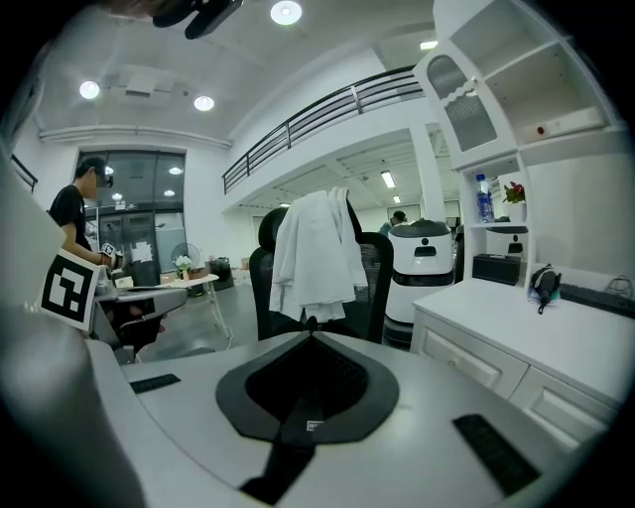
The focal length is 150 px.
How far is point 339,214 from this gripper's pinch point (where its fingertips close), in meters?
0.354

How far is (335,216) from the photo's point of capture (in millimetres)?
407

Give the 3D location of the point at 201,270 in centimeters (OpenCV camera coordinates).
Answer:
(-133.7, 15.6, 152.0)

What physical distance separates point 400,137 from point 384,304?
2510mm

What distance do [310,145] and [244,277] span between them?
12.193ft

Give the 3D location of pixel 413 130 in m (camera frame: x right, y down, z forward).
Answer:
(1.284, -1.667, 1.414)

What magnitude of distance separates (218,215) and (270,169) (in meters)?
2.321

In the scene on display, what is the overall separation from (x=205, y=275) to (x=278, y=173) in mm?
2291

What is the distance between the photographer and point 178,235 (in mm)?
3152

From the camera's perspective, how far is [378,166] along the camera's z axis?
9.702 ft

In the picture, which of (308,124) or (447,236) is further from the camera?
(308,124)

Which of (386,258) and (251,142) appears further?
(251,142)

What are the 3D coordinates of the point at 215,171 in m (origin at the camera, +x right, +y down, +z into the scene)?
(-2.988, -2.582, 3.655)

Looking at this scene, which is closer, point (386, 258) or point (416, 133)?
point (386, 258)

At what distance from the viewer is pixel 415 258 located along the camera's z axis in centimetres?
106.1

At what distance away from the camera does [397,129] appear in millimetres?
1504

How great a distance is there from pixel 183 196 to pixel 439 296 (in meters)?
5.091

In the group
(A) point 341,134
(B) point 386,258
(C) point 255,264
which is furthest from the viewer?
(A) point 341,134

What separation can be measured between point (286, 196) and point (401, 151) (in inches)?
131.17

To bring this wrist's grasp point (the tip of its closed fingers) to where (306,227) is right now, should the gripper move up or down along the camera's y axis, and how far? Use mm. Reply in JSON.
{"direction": "up", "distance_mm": 137}

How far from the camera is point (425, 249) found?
3.326ft

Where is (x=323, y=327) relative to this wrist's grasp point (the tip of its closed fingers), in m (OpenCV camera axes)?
(0.033, 0.170, 0.340)

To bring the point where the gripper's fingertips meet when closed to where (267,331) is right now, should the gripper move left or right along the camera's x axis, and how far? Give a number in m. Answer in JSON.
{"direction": "left", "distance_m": 0.171}

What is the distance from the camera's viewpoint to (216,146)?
3.504 metres

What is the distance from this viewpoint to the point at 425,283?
1.030 m

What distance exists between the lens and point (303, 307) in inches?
17.98

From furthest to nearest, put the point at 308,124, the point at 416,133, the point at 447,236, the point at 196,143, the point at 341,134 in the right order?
1. the point at 196,143
2. the point at 308,124
3. the point at 341,134
4. the point at 416,133
5. the point at 447,236
